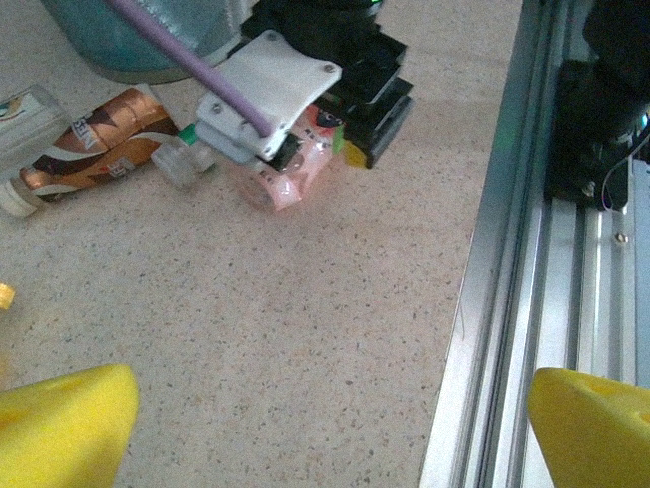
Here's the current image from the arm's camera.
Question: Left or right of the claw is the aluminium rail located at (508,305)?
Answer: right

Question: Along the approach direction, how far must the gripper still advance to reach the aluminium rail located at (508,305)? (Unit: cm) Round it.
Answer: 20

